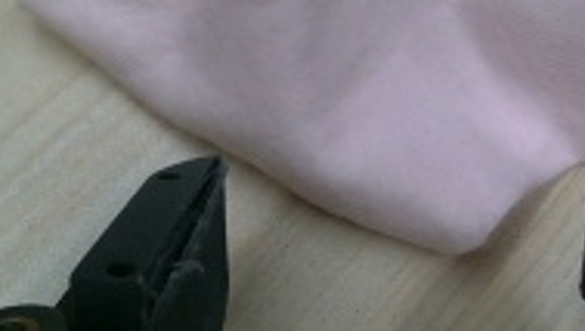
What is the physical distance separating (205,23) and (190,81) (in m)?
0.011

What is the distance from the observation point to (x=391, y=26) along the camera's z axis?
12.0 centimetres

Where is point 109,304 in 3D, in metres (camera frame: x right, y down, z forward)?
(-0.018, 0.014, 0.068)

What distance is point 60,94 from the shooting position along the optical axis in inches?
5.00

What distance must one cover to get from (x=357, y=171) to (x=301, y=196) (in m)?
0.012

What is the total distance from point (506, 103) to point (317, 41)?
0.119ft

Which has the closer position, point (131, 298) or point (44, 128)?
point (131, 298)

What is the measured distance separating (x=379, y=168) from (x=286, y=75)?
0.022 meters

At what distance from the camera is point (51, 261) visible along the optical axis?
11.7 centimetres

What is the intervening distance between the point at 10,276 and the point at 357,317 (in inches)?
2.30

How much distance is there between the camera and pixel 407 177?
115 mm

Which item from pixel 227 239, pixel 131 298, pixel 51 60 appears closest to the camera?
pixel 131 298

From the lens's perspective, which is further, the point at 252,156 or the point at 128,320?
the point at 252,156

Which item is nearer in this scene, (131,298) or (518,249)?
(131,298)

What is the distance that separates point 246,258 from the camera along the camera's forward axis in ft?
0.384

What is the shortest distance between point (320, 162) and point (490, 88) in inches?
1.37

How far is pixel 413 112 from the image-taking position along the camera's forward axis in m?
0.118

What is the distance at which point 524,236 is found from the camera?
11.9 cm

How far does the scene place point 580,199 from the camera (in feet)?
0.397

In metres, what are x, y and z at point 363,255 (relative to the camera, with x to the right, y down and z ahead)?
(0.013, 0.016, 0.117)

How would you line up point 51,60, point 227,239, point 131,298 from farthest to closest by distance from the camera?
point 51,60
point 227,239
point 131,298

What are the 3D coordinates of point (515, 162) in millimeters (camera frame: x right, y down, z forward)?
(40, -1, 118)

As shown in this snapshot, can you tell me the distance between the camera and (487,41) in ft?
0.391
